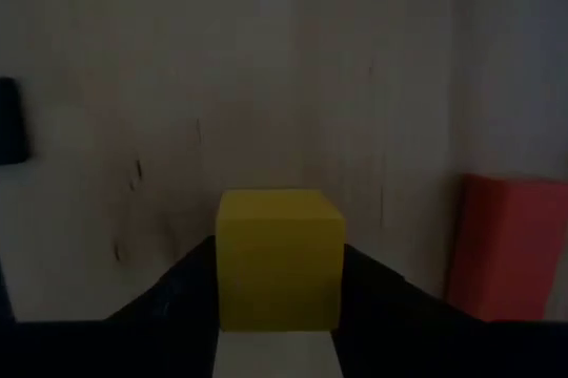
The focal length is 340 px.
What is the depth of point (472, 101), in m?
0.098
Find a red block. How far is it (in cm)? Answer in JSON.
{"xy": [515, 216], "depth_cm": 9.4}
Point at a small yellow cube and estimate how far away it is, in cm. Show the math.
Location: (280, 226)
Edge pixels: (217, 259), (342, 259)
Span in the image = 342 - 217 = 125 px
True span ~ 2.9 cm
Distance from the camera = focal length * true span / span in the image = 340 * 2.9 / 125 = 7.9 cm
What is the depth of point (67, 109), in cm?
10.4
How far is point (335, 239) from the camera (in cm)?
7.8
